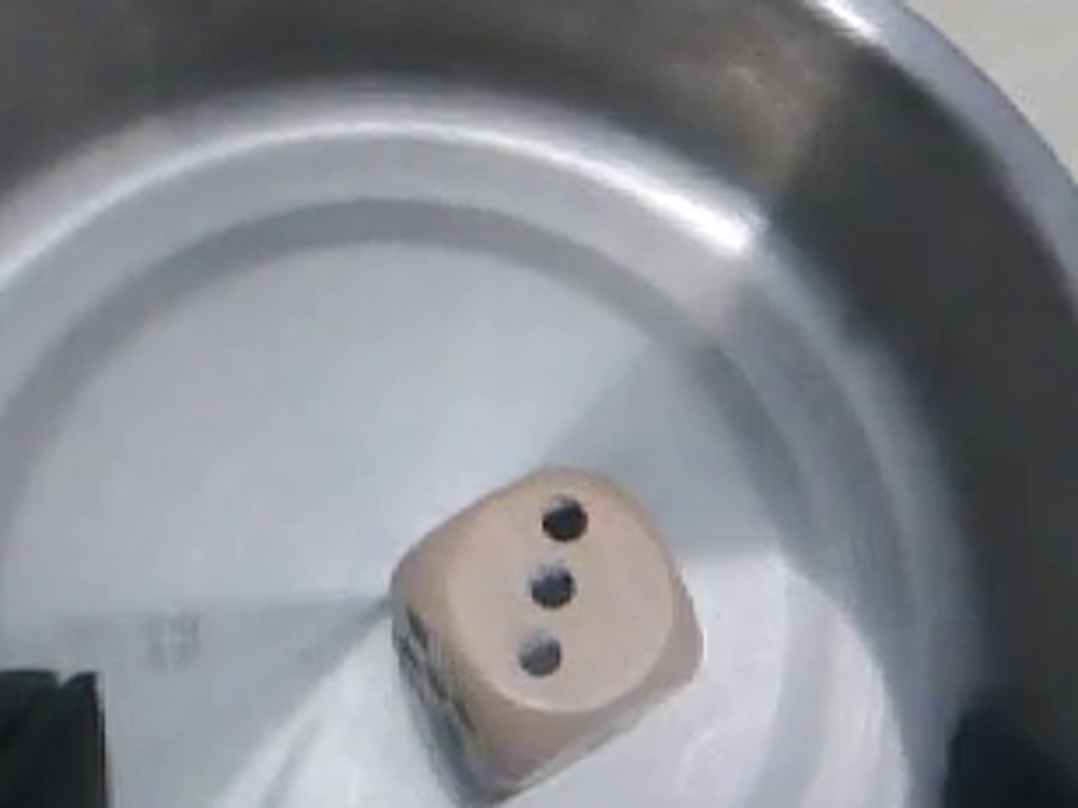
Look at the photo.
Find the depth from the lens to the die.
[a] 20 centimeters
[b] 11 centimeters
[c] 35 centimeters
[a] 20 centimeters

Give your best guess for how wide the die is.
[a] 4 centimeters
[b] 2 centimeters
[a] 4 centimeters

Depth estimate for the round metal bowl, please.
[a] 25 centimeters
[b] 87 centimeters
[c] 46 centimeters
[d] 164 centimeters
[a] 25 centimeters

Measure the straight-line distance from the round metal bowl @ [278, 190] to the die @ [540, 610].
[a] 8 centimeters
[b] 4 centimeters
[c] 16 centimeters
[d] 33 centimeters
[a] 8 centimeters

